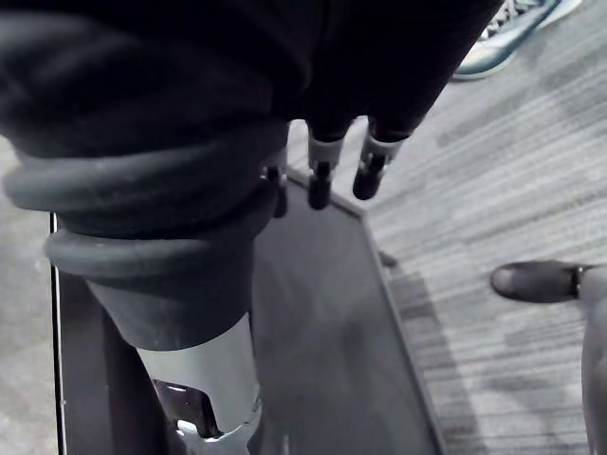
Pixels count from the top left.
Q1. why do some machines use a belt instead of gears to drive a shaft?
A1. A belt runs quietly, absorbs shock and can link shafts that are far apart.

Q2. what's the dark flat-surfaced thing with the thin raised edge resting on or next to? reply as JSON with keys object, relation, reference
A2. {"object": "dark flat-surfaced thing with a thin raised edge", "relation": "next to", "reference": "streaky grey floor"}

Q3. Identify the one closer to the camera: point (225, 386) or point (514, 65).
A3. Point (225, 386)

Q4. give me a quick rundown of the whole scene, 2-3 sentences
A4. A wrist or gripper camera looks down past a robot hand with dark-tipped fingers, with a thick, ridged dark finger close to the lens on the left. Below it is a dark flat surface with a thin edge, beside a grey streaky floor. Part of a shoe shows at the top right.

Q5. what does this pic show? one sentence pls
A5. A close-up, downward view of robot fingers with dark tips above a dark, edged surface and a grey floor.

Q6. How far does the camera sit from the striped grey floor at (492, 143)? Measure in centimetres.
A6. 57.5 cm

